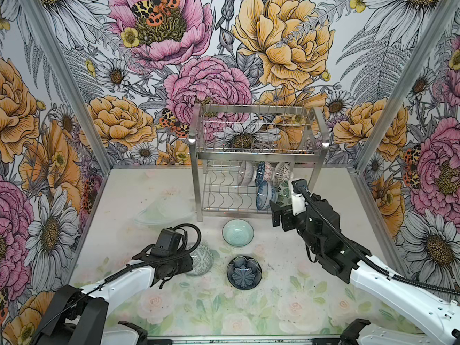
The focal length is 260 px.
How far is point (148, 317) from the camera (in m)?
0.813
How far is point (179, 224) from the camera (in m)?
0.831
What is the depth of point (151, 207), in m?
1.076
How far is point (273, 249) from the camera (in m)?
0.976
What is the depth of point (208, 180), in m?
1.142
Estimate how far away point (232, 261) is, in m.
0.878
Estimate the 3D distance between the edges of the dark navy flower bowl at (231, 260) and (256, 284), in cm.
11.3
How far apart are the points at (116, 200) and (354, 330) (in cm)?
94.5
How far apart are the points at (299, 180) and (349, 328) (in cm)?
41.2
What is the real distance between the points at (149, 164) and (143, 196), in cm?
20.9
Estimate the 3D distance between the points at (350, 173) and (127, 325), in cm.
111.7
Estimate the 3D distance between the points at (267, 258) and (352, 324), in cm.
33.0
